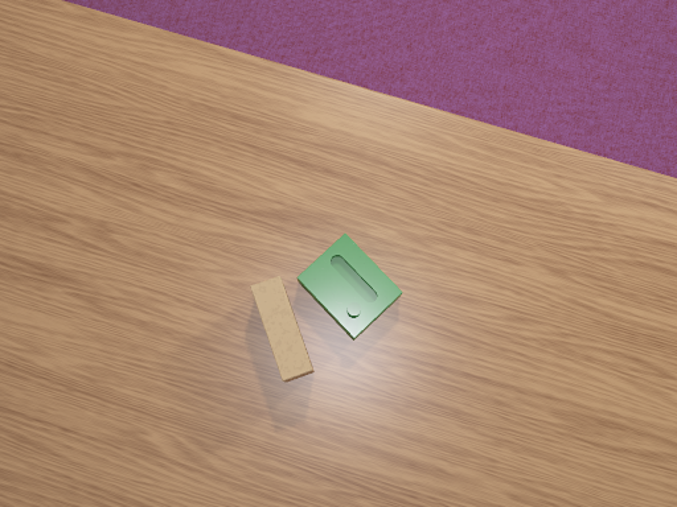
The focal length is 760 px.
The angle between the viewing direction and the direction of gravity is 11 deg.
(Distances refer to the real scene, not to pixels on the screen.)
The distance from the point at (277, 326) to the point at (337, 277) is 71 mm.
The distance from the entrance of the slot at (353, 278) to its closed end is 9 mm.
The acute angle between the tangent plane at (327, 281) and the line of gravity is 90 deg.
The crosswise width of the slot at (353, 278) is 12 mm.
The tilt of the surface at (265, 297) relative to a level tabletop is 0 deg.
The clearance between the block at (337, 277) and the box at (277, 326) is 13 mm.
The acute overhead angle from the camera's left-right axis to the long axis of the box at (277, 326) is 70 deg.
